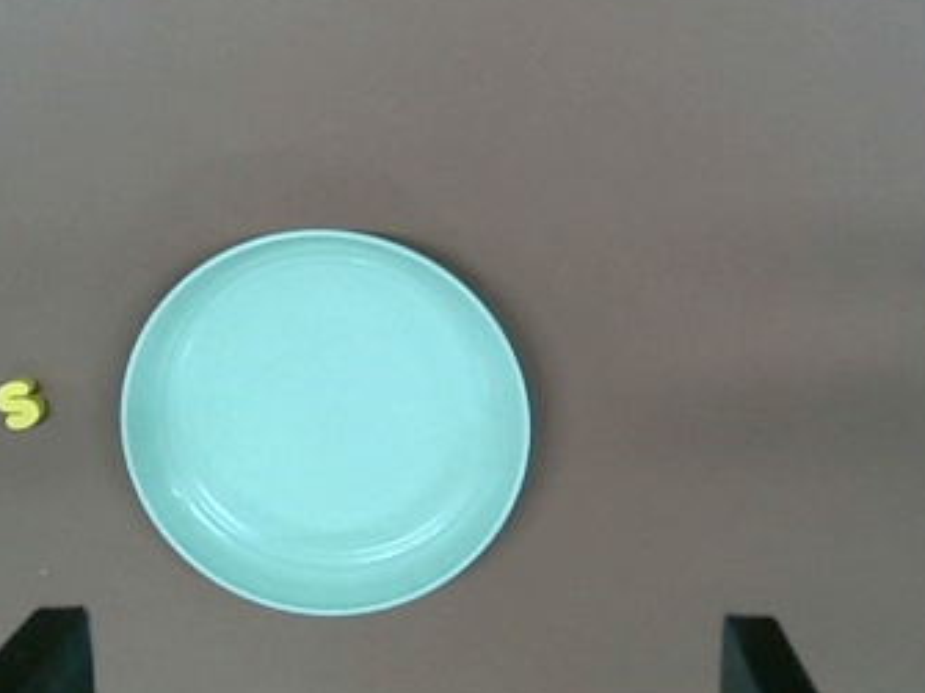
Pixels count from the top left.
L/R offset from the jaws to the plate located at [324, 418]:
left: 7 centimetres
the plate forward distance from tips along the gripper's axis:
37 centimetres
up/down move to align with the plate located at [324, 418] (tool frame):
down: 7 centimetres
